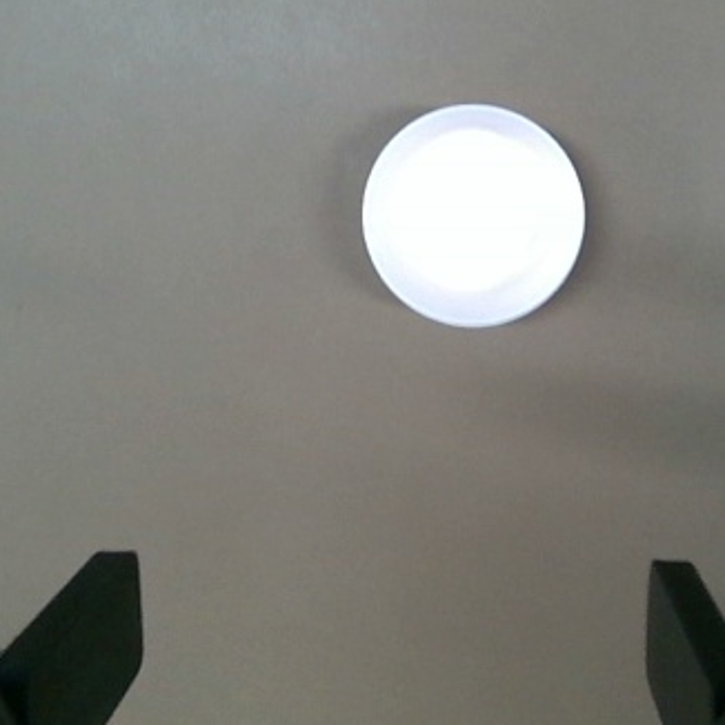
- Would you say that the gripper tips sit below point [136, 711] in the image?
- No
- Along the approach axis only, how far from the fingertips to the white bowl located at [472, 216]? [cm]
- 34.8 centimetres
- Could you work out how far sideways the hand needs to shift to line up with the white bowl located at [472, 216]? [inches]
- Right 0.9 inches
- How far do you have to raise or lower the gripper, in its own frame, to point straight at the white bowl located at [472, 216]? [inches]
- Up 2.8 inches
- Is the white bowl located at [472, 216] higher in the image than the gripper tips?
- Yes
